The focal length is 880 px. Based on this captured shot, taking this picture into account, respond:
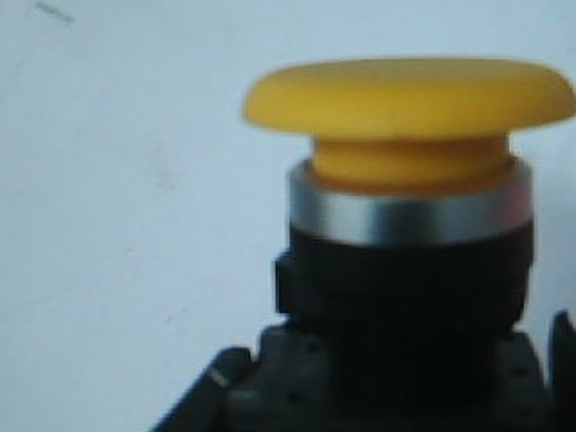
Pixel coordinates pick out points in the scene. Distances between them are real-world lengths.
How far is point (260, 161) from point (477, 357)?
0.724 feet

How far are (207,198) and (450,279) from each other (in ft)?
0.753

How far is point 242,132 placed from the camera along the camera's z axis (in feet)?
1.034

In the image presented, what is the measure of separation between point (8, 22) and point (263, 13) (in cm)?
10.0

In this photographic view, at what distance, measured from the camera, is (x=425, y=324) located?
0.094m

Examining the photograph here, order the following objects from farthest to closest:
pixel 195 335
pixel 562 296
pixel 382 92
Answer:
pixel 195 335, pixel 562 296, pixel 382 92

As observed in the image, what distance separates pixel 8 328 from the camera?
13.41 inches

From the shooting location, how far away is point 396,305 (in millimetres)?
94

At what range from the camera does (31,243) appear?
339 mm

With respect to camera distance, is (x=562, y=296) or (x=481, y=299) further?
(x=562, y=296)

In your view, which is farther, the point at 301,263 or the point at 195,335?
the point at 195,335

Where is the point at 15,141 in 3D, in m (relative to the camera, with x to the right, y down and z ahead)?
(-0.100, -0.028, 0.343)

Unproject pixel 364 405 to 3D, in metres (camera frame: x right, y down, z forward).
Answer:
(0.008, 0.021, 0.097)

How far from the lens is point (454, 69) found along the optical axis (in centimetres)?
10.1

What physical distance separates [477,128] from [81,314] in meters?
0.261

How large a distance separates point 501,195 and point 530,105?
10mm

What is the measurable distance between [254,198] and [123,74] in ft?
0.224

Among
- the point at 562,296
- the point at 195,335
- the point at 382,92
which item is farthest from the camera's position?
the point at 195,335

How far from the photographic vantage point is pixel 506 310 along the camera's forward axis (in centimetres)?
9.8

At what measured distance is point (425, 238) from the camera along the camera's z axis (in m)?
0.092

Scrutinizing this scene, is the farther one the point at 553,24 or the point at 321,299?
the point at 553,24

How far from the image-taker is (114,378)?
32.7 centimetres

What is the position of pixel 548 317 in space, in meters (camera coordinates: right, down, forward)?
(0.084, 0.033, 0.280)
